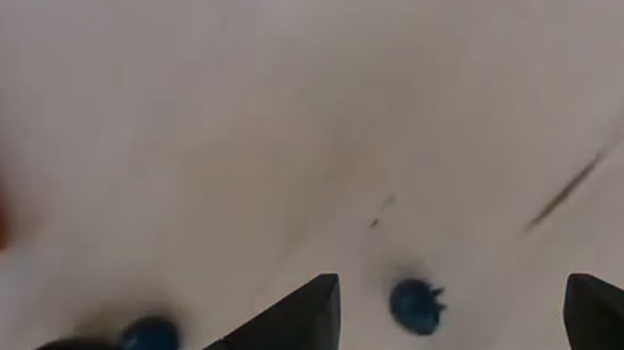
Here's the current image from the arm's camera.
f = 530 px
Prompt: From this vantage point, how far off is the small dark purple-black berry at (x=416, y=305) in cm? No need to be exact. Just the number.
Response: 16

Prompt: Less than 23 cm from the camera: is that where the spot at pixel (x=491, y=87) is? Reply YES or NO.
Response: YES

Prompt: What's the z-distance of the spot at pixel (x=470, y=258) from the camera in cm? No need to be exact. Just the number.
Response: 16

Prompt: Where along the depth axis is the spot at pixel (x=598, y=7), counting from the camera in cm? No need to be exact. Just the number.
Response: 15

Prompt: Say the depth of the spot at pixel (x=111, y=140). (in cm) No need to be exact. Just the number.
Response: 15

